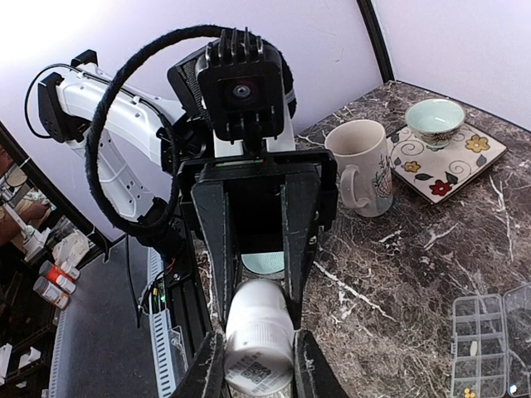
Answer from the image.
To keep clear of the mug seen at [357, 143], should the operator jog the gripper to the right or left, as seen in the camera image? left
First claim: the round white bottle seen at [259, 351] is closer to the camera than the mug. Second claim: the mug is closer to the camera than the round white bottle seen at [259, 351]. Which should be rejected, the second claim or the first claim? the second claim
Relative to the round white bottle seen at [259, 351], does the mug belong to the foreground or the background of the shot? the background
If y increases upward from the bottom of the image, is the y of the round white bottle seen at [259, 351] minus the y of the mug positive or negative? negative
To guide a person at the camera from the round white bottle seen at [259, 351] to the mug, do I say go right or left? right
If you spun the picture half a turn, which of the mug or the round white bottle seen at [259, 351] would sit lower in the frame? the mug
